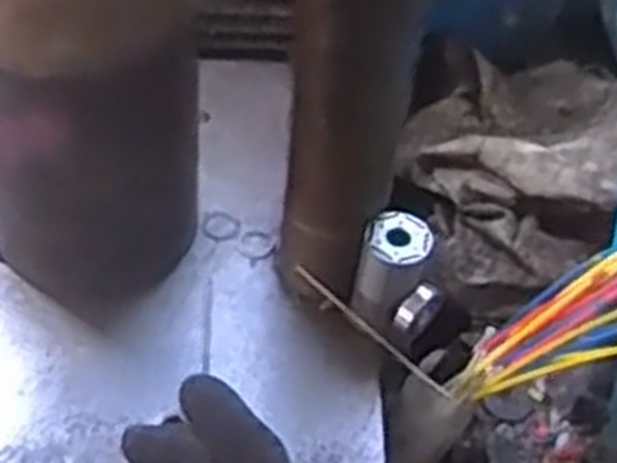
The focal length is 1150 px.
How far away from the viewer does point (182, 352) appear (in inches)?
26.65

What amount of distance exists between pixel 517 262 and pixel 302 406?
9.81 inches

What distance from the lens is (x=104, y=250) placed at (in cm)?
68.3

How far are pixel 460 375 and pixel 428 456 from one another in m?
0.058

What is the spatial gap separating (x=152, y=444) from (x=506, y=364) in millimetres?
313

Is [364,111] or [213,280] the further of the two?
[213,280]

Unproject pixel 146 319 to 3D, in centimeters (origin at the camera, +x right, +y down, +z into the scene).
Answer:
(-9.8, 5.3, 69.3)

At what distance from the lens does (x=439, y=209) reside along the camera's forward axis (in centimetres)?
87.5

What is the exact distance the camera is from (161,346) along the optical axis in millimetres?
680

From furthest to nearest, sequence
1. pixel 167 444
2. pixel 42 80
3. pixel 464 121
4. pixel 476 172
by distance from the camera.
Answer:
pixel 464 121 > pixel 476 172 > pixel 42 80 > pixel 167 444

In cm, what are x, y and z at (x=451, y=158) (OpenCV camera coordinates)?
(10.6, -5.4, 86.9)

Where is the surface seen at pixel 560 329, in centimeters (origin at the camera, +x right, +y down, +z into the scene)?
(14.6, 5.7, 67.4)

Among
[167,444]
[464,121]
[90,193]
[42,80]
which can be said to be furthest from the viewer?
[464,121]

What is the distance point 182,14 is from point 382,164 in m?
0.138

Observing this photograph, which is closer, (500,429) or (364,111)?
(364,111)

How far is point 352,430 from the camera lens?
0.653m

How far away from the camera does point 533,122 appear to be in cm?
102.5

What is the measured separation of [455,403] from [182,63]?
27.0 cm

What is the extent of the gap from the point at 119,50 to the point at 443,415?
31.2 centimetres

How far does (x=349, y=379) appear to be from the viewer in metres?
0.676

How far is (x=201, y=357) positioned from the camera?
0.674 meters

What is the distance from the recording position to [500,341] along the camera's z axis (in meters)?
0.705
